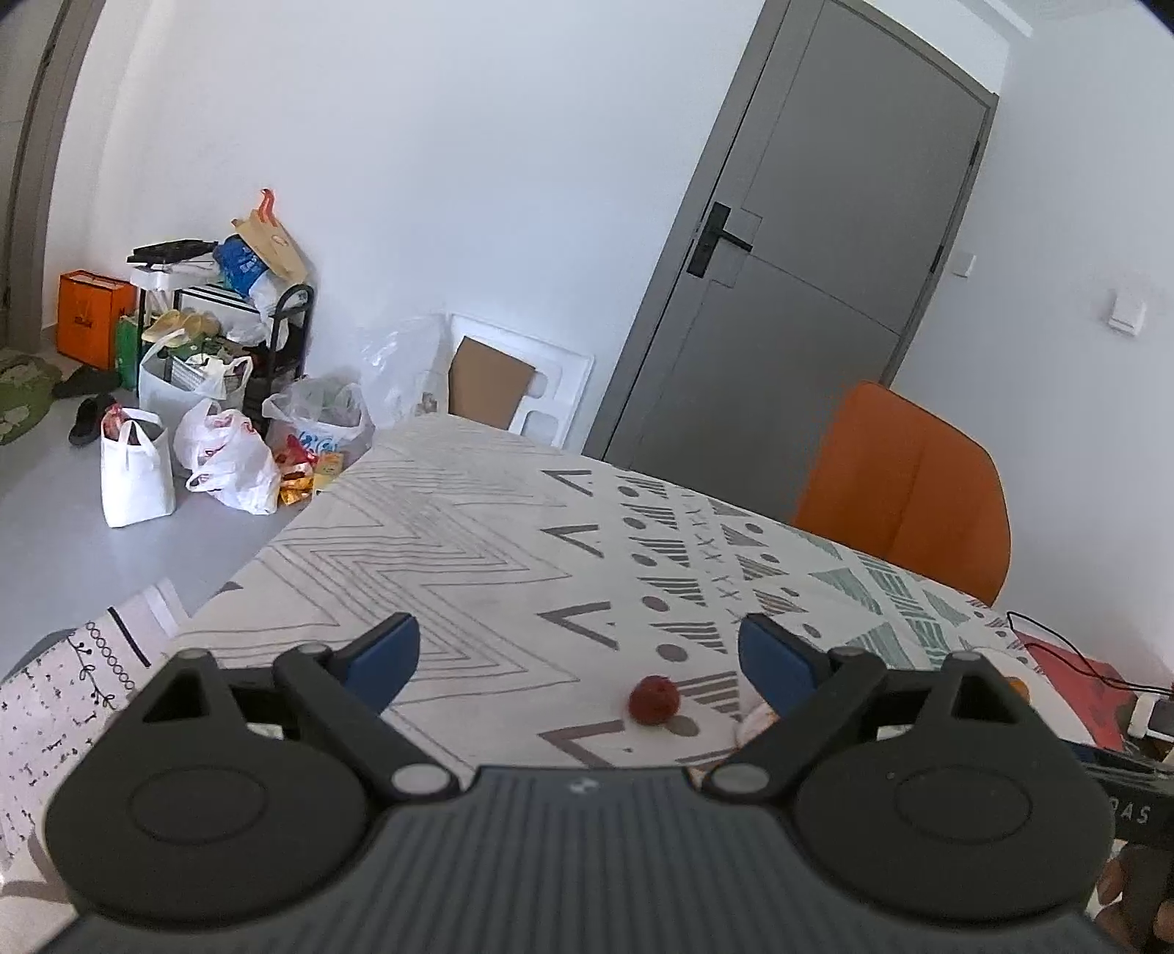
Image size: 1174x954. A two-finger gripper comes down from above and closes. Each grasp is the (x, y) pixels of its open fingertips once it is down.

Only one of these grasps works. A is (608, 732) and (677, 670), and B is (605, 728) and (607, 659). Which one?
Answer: A

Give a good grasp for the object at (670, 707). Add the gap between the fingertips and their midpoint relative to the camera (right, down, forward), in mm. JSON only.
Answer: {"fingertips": [[650, 740], [651, 672]], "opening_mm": 46, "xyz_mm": [33, 102, 251]}

